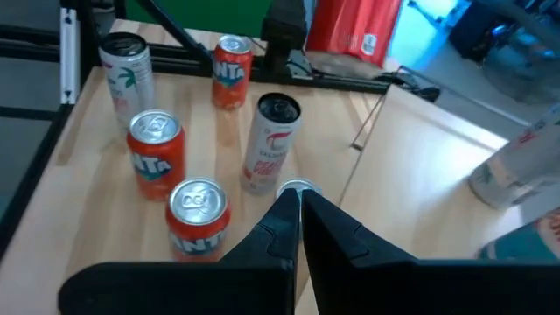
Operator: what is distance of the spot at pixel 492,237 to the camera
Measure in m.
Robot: Somewhere near 0.298 m.
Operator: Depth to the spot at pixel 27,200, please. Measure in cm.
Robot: Its depth is about 35.7 cm.
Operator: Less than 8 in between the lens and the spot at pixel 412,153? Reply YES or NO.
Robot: NO
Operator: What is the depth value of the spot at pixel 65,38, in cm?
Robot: It's about 46.2 cm away.
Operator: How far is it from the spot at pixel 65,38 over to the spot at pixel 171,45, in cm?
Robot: Somewhere around 21.3 cm.
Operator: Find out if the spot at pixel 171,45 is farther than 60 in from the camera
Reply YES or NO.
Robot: NO
